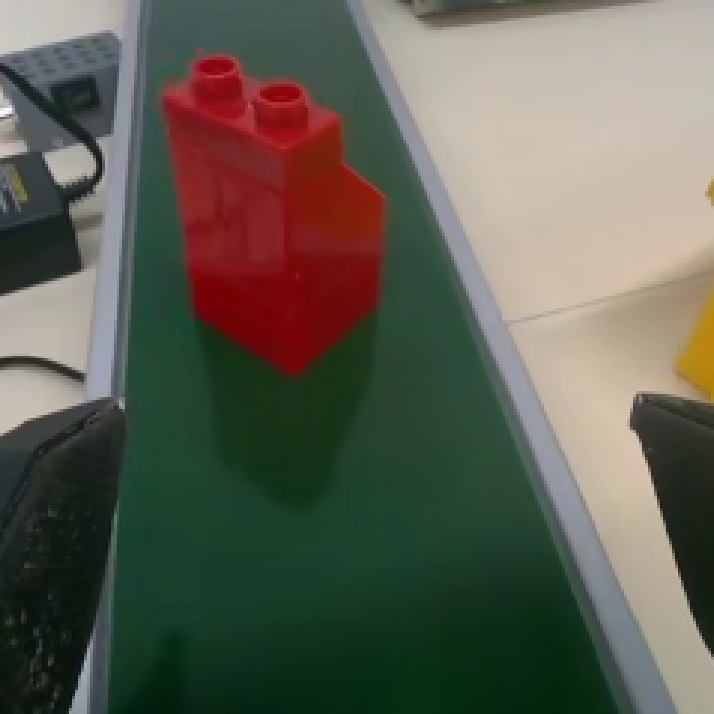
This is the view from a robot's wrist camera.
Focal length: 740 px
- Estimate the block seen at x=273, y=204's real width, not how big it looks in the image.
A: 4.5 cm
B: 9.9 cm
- A: 4.5 cm
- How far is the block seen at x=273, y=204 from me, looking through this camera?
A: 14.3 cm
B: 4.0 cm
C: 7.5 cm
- A: 14.3 cm
